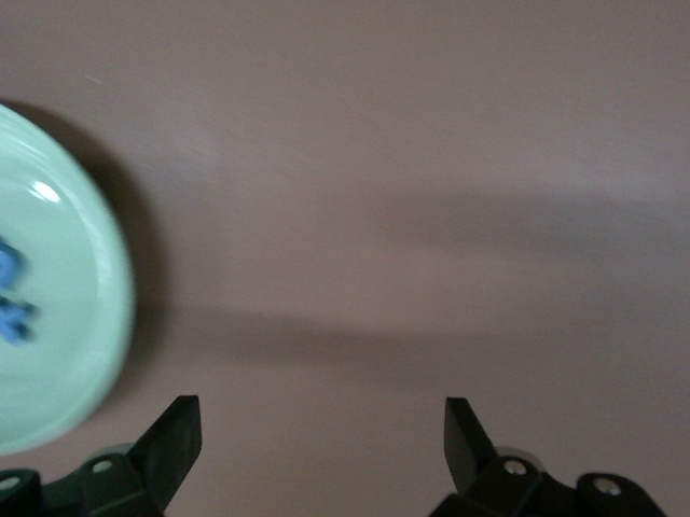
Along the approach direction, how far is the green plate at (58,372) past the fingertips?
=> 0.077 meters
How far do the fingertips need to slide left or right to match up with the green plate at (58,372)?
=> 0.159 meters to the left
